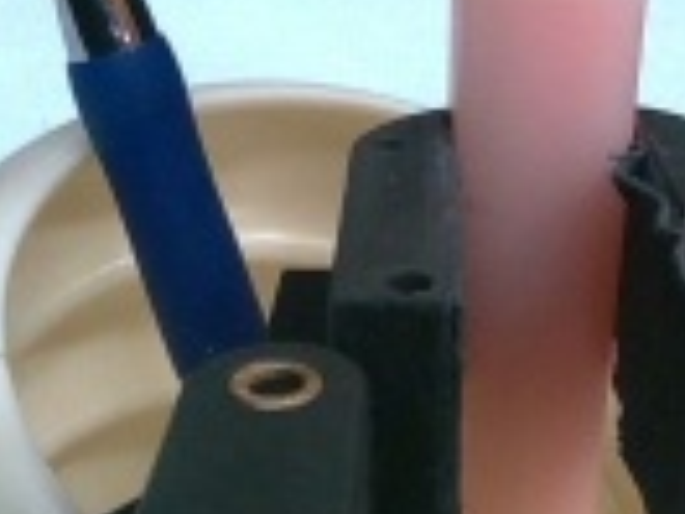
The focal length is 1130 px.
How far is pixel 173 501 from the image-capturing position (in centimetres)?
6.3

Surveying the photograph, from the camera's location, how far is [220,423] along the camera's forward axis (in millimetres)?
69

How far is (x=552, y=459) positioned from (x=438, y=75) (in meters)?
0.246

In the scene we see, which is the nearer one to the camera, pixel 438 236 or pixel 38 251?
pixel 438 236

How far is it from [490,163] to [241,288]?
0.096ft

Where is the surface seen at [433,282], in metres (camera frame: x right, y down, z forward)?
(0.006, 0.002, 0.078)

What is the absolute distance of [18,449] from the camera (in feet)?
0.308

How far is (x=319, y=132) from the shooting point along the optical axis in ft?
0.489

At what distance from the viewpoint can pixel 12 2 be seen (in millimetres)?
314

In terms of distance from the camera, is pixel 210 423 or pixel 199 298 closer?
pixel 210 423

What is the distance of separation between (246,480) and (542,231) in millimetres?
41

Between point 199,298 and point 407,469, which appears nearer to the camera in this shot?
point 407,469

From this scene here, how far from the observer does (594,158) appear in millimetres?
93

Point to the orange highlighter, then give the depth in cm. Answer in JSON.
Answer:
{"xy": [542, 70], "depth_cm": 8.9}

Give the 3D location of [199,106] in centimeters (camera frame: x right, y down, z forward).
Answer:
(-1.8, -1.9, 14.2)

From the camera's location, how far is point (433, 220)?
0.086m

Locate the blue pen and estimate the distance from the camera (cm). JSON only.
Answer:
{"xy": [158, 173], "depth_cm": 10.3}

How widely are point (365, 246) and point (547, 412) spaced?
3.0 cm

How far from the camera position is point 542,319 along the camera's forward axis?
0.099m
